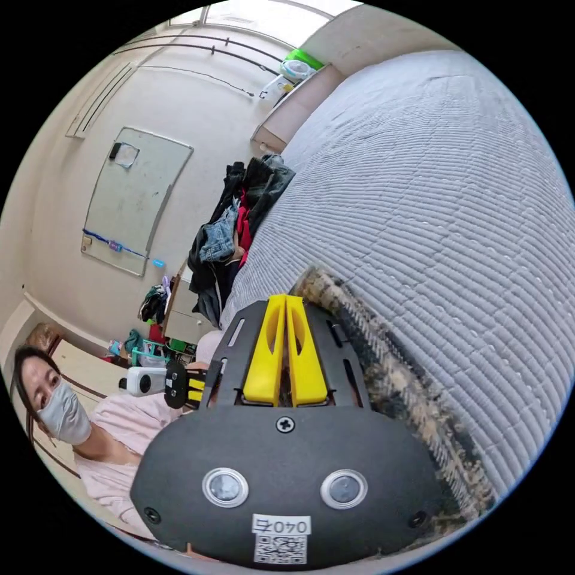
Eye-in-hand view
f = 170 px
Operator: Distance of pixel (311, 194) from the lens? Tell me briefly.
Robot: Roughly 12.6 inches.
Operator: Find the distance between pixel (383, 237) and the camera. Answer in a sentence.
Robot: Pixel (383, 237) sits about 6.1 inches away.
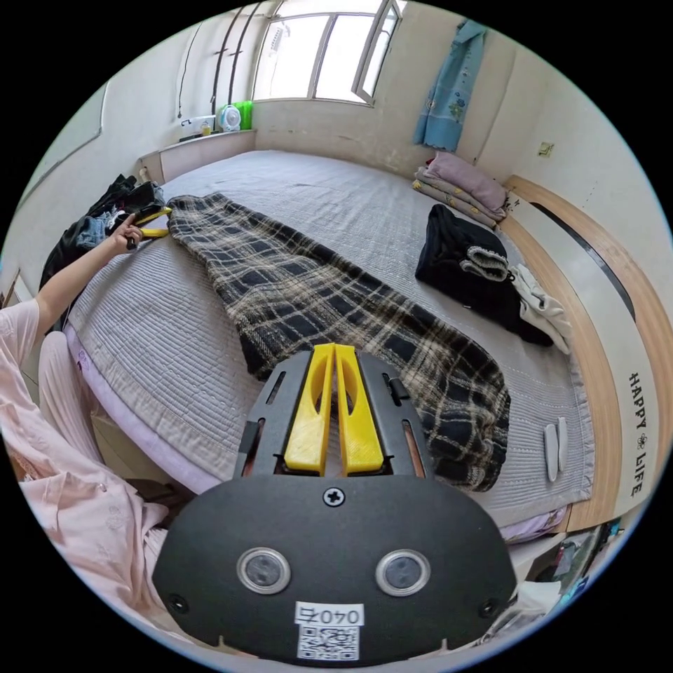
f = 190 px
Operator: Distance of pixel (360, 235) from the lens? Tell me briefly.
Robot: Roughly 19.3 inches.
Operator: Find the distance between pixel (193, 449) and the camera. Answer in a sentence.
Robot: Pixel (193, 449) sits about 7.4 inches away.
